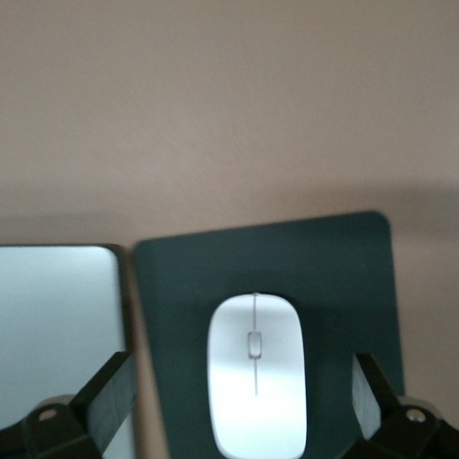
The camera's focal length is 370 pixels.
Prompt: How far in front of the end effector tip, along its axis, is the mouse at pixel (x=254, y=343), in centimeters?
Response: 5.1

